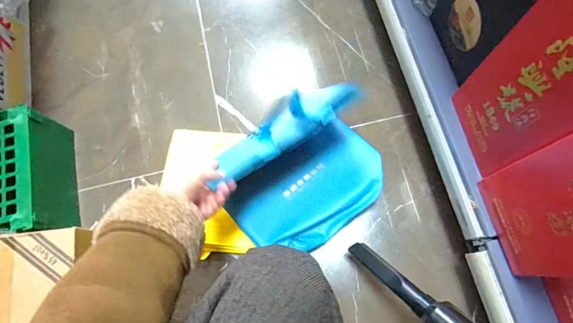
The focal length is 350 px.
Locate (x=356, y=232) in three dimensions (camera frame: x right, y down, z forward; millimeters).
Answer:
(133, 135, 658)

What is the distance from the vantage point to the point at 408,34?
1.990ft

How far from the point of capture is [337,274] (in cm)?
62.2

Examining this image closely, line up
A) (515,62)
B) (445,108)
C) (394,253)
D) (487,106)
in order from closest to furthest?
(515,62) → (487,106) → (445,108) → (394,253)

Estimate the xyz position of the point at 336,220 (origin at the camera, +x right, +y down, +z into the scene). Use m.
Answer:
(0.088, 0.103, 0.613)

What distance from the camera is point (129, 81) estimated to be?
765mm

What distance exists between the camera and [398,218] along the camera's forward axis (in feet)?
2.132

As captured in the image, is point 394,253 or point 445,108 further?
point 394,253

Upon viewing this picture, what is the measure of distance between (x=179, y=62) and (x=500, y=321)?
2.465ft

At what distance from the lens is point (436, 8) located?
23.30 inches

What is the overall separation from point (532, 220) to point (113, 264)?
0.475 metres

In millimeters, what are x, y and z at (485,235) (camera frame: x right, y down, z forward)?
(298, 110, 514)

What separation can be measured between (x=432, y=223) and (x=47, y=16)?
0.939m

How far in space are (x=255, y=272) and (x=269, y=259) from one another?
19 millimetres

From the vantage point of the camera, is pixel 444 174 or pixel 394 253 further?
pixel 394 253

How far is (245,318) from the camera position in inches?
13.33

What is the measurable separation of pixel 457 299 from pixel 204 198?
0.462m

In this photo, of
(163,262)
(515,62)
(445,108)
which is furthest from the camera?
(445,108)

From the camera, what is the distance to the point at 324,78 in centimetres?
72.9

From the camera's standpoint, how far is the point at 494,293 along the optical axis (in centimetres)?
49.7

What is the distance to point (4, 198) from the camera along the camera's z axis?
0.584 meters

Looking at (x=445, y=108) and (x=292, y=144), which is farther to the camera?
(x=445, y=108)

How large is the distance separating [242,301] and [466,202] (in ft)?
1.244
